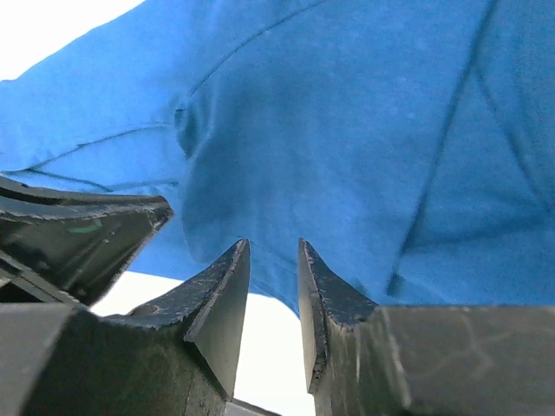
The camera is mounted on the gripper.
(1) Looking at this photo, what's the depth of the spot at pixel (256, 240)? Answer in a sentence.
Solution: The distance between the camera and the spot at pixel (256, 240) comes out to 24.7cm.
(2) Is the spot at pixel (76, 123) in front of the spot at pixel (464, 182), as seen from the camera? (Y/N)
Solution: N
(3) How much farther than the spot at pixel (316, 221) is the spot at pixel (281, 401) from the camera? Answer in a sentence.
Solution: The difference in camera distance, the spot at pixel (281, 401) minus the spot at pixel (316, 221), is 8.3cm.
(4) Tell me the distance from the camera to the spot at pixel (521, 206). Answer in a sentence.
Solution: The range from the camera to the spot at pixel (521, 206) is 15.5cm.
